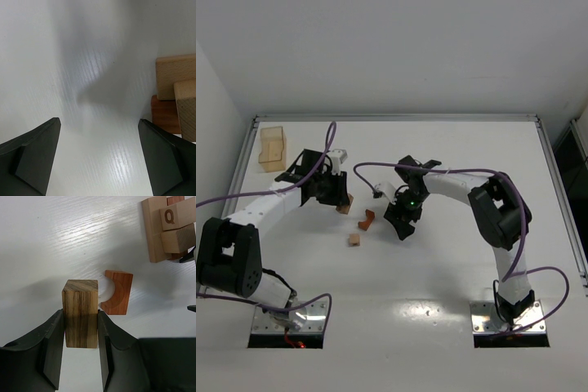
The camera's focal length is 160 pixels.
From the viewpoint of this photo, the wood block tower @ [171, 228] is 9 inches away.
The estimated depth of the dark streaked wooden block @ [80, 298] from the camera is 5 inches.
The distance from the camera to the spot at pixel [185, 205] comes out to 8 inches.
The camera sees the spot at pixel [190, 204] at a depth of 8 inches.
